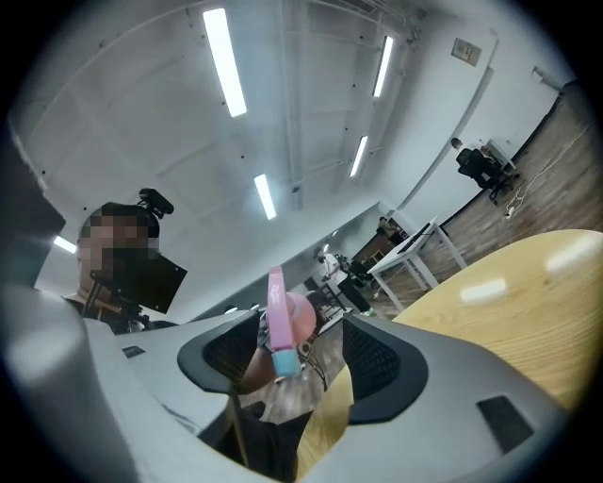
distance from camera to point (394, 216)? A rough figure will do. Tell me briefly.
Point (394, 216) is at a depth of 5.1m.
Point (324, 151) and point (258, 222): how much farther off is the second one? A rough figure will do. Answer in a sentence.
The offset in depth of point (258, 222) relative to point (324, 151) is 1.0m.
Please identify which of point (279, 252) and point (224, 147) is nearest the camera. Answer in a sentence.
Of the two, point (279, 252) and point (224, 147), the one nearest the camera is point (224, 147).
Along the viewing direction, how far away is point (199, 304)? A rough figure will do. Tell me briefly.
The scene depth at point (199, 304) is 3.8m.
Tell me the distance from the viewpoint to point (212, 248). A rough figure will do. Tell me briefly.
Point (212, 248) is at a depth of 4.2m.
What's the as-the-crow-flies distance from point (279, 252) to point (224, 147)? A rough figure will do. Tell me briefly.
The estimated distance from point (224, 147) to point (279, 252) is 3.2m.
